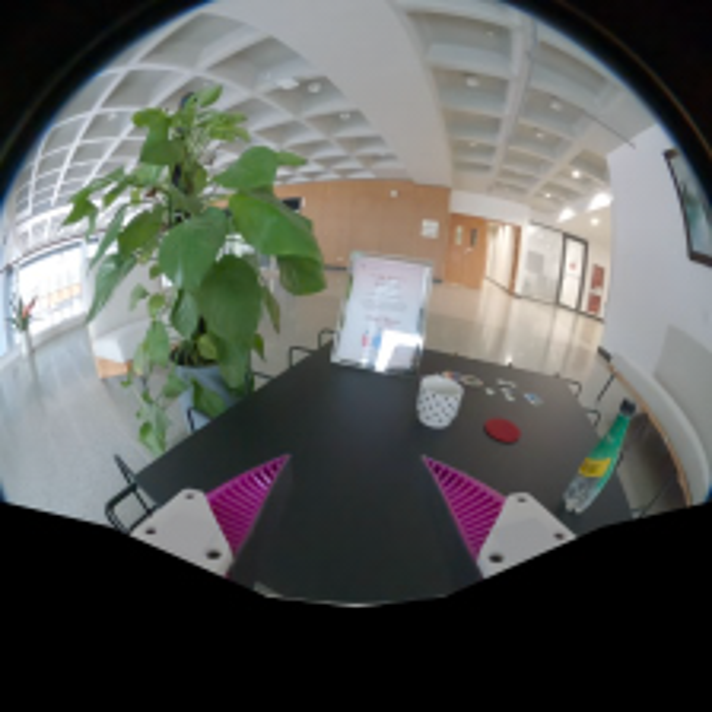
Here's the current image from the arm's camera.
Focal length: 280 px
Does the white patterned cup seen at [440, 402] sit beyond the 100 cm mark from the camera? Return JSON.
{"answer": false}
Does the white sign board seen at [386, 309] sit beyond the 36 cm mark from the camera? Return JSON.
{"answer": true}
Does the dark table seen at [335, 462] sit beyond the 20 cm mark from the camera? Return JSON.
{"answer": true}
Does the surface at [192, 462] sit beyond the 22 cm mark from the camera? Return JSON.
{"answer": true}
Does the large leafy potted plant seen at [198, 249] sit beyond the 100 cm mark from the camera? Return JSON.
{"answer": false}
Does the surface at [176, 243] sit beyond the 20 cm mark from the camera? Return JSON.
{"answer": true}
